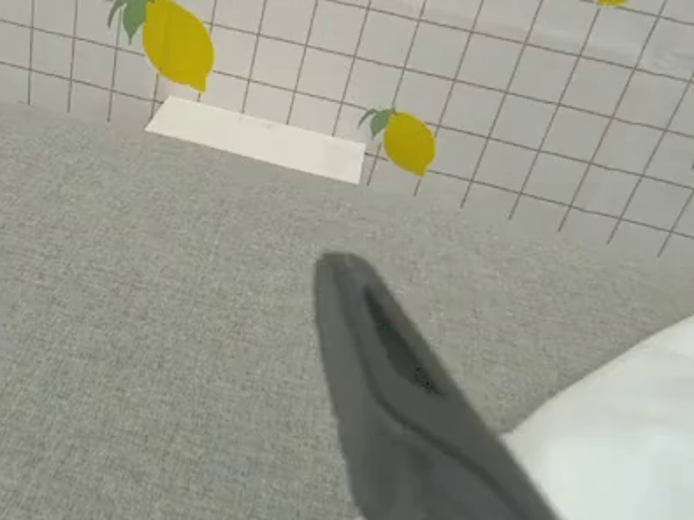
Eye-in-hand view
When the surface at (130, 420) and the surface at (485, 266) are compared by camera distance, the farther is the surface at (485, 266).
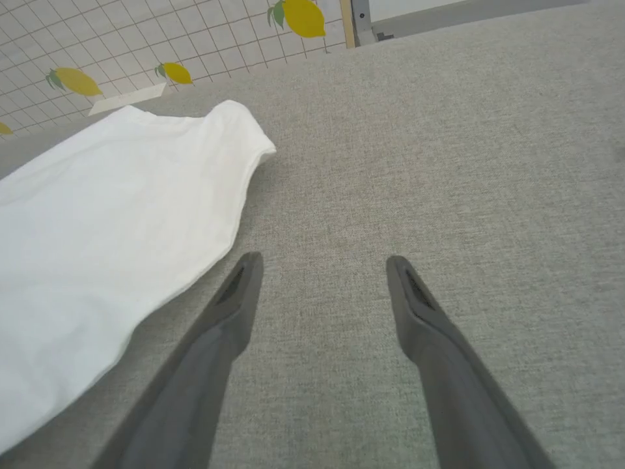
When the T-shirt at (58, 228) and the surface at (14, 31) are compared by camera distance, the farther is the surface at (14, 31).
